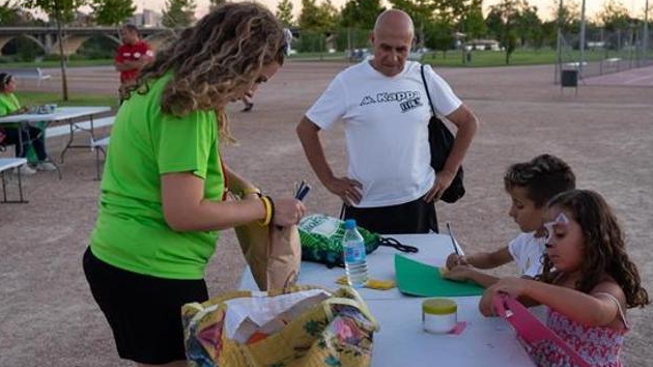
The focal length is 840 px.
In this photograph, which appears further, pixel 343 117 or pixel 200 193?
pixel 343 117

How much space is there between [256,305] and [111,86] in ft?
89.0

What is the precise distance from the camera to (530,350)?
8.26 feet

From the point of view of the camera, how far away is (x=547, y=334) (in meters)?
2.18

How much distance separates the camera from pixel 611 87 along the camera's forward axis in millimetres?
26228

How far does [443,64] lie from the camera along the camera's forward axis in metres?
46.6

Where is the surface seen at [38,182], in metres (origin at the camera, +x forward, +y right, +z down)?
(10.51, -3.53, -0.01)

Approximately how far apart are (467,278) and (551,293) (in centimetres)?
69

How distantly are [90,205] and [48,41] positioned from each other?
75784 millimetres

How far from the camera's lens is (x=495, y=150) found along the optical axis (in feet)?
39.8

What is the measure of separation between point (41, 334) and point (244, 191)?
113 inches

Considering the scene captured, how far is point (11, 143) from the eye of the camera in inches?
439

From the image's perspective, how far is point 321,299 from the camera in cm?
223

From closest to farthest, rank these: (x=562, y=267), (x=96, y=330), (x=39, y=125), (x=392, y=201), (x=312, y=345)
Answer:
(x=312, y=345), (x=562, y=267), (x=392, y=201), (x=96, y=330), (x=39, y=125)

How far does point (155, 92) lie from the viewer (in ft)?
7.42

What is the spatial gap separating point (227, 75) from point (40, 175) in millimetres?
9411

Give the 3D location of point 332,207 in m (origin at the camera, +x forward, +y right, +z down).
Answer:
(8.41, 0.06, 0.24)

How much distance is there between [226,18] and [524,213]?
56.6 inches

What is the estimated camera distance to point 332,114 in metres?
4.43

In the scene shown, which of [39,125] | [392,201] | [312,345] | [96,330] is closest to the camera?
[312,345]

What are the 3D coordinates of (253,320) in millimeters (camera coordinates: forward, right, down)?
(2170, -187, 353)

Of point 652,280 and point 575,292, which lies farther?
point 652,280

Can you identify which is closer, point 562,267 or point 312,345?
point 312,345
